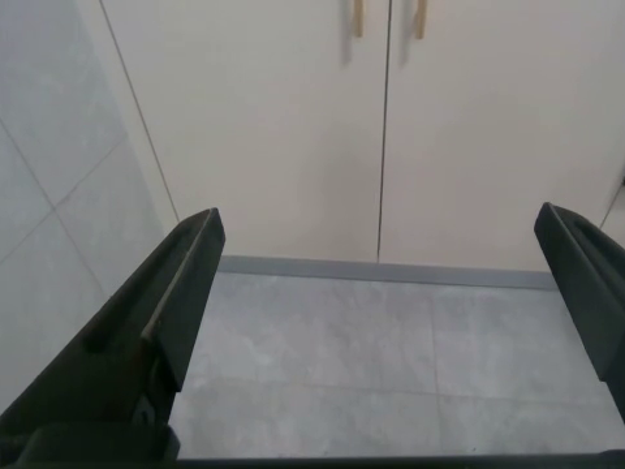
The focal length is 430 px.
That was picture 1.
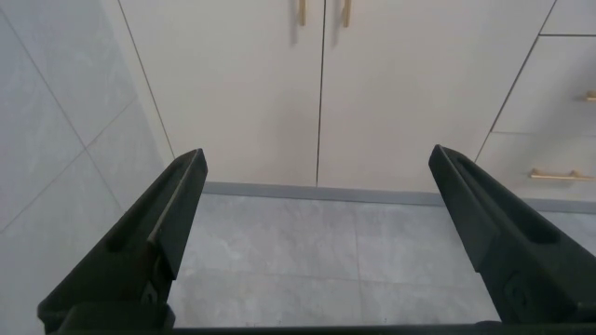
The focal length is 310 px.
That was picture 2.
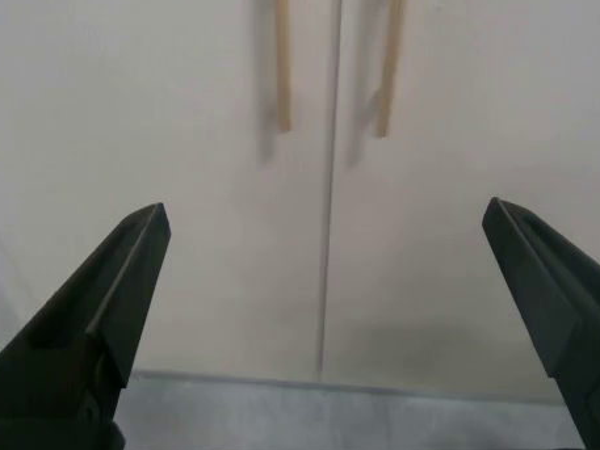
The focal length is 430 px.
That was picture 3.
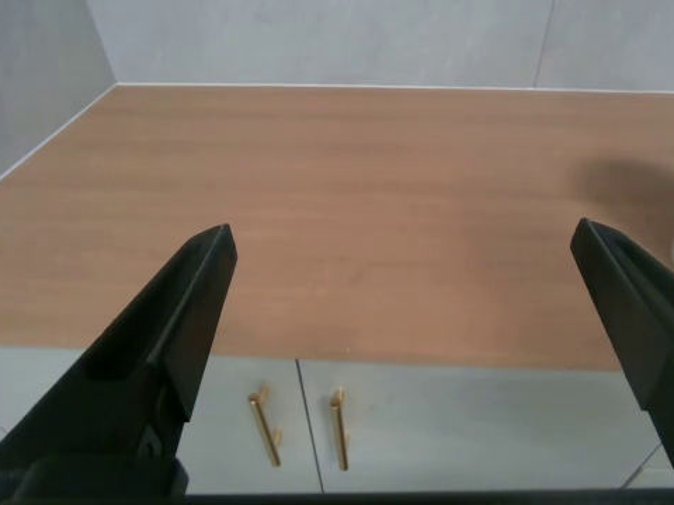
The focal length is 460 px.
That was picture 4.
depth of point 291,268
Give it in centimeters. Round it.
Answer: 49
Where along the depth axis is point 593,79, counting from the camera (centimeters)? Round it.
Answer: 80
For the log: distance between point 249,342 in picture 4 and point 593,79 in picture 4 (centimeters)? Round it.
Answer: 77
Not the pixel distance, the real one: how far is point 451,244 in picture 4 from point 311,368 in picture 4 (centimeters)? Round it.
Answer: 20
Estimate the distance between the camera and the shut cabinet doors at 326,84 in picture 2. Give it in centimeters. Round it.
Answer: 69
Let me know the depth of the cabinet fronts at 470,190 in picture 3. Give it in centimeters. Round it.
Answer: 42
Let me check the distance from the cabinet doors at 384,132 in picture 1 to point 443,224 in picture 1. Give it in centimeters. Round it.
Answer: 24
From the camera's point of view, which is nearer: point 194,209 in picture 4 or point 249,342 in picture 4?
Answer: point 249,342 in picture 4
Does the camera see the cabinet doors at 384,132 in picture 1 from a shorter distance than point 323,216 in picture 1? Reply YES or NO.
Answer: YES
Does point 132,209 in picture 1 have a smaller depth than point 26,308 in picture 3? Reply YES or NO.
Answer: NO
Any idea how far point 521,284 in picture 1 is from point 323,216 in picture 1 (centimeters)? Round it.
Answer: 51
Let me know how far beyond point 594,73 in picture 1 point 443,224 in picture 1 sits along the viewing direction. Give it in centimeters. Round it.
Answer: 24
